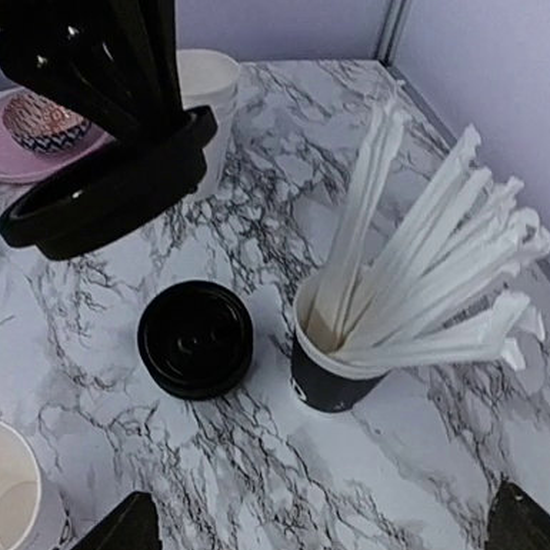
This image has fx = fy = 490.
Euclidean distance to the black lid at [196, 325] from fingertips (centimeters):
30.9
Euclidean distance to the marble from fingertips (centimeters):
28.1
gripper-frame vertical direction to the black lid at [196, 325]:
down
